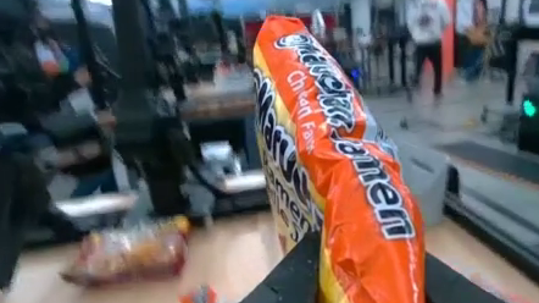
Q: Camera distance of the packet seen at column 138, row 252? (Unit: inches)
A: 17.5 in
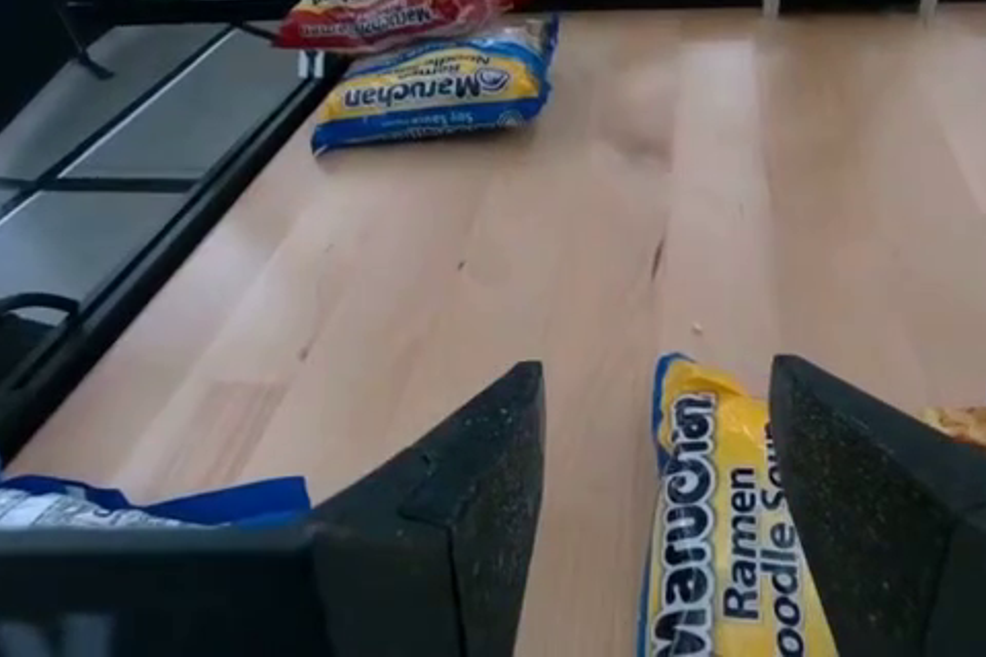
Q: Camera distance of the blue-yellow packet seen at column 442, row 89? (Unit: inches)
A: 14.4 in
